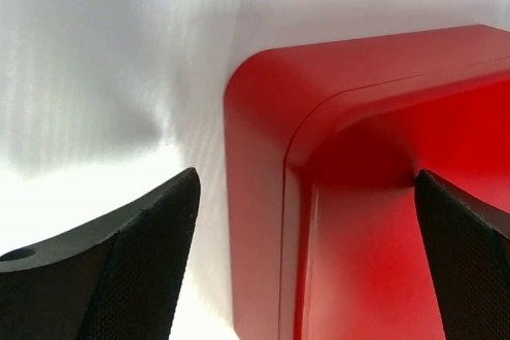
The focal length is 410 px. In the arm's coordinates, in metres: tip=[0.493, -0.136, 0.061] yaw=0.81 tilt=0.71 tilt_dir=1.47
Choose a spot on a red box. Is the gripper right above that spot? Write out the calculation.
Red box: at (397, 117)
Going straight down, the gripper lands at: (306, 179)
Gap right in the image ≈ 0.022 m
Gap up in the image ≈ 0.028 m
Image right, in the arm's axes = (cos(yaw), sin(yaw)) = (cos(0.81), sin(0.81)) = (0.689, 0.724)
Image up, in the arm's axes = (-sin(yaw), cos(yaw)) = (-0.724, 0.689)
Move = gap right × image right + gap up × image up = 0.022 × (0.689, 0.724) + 0.028 × (-0.724, 0.689) = (-0.005, 0.035) m
Target = tip + move = (0.493, -0.136) + (-0.005, 0.035) = (0.488, -0.101) m
Length of the move = √((-0.005)² + 0.035²) = 0.035 m
Lined up (within 0.02 m)? 0.035 ≥ 0.02, so no
